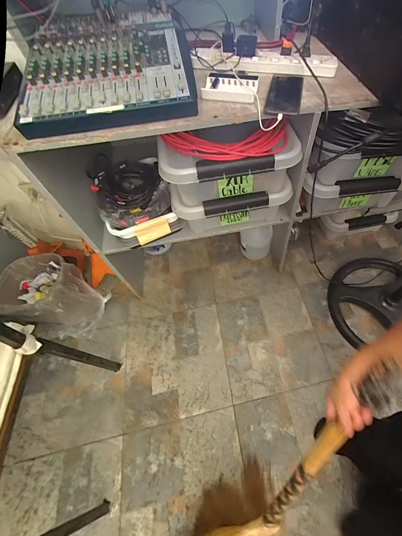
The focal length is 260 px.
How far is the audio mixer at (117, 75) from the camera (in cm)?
60.4
